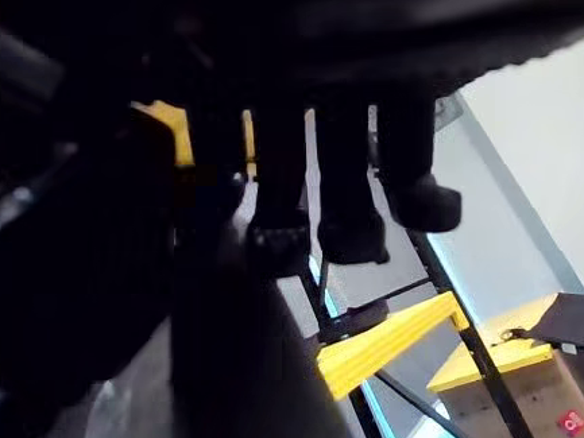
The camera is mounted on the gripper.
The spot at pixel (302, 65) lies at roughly 5.6 cm from the camera.
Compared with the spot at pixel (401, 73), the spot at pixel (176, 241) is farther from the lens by 2.4 cm.
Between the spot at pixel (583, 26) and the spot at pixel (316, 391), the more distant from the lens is the spot at pixel (316, 391).
